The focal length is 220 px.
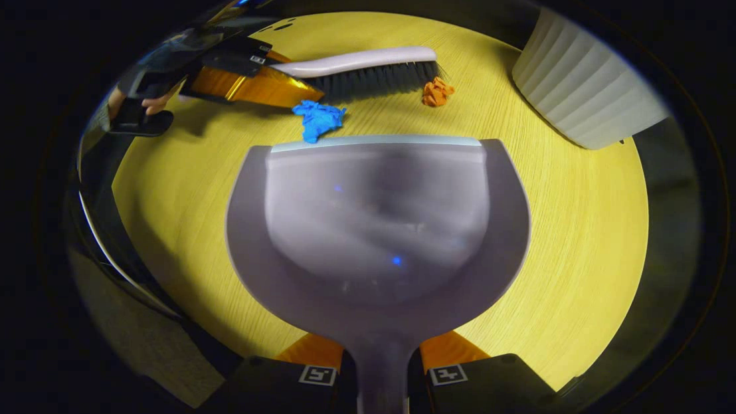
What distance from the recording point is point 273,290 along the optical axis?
115 millimetres

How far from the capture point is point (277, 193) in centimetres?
17.0

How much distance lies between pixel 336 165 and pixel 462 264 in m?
0.14

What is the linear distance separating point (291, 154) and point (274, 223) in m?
0.07

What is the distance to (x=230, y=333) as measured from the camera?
161 millimetres

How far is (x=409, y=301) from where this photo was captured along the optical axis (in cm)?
14.0

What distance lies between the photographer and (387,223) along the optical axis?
16.4 cm

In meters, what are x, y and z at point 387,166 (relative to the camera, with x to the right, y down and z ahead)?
(0.016, -0.038, 0.171)

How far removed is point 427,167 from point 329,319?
0.15 m

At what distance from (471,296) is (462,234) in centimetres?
5.9

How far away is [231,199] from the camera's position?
0.423ft

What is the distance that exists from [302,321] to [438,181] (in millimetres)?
152

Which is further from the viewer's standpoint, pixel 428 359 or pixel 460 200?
pixel 460 200

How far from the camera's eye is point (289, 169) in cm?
17.3

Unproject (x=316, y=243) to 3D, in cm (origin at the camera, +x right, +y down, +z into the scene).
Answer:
(-4.0, 3.2, 15.9)

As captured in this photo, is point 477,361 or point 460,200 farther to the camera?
point 460,200

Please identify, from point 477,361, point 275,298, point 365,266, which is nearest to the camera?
point 477,361

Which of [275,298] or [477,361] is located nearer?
[477,361]

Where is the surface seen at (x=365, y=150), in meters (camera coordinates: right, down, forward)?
(-0.002, -0.053, 0.171)

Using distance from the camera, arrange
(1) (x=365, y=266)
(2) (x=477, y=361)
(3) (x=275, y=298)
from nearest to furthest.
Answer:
1. (2) (x=477, y=361)
2. (3) (x=275, y=298)
3. (1) (x=365, y=266)

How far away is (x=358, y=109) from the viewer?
210 mm

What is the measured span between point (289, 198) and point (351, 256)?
0.243 feet

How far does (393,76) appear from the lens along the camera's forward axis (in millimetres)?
211
